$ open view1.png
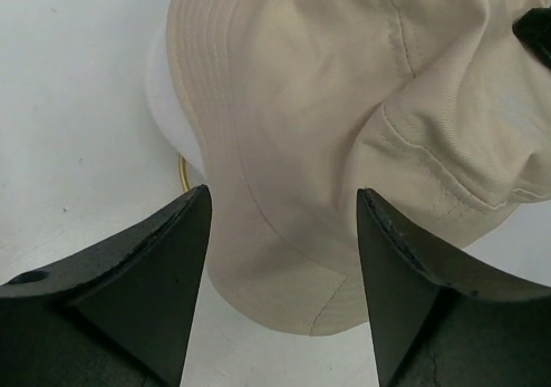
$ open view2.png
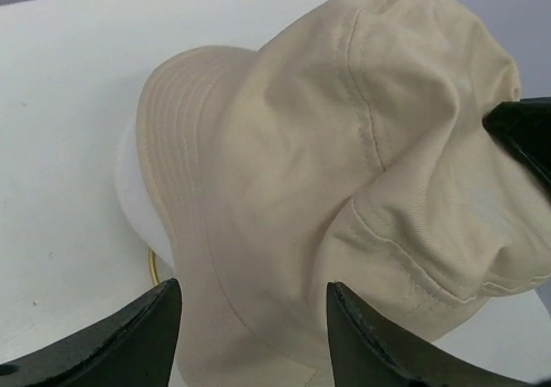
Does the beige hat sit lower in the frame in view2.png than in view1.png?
yes
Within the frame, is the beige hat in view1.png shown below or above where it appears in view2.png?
above
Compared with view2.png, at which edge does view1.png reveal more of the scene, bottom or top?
bottom
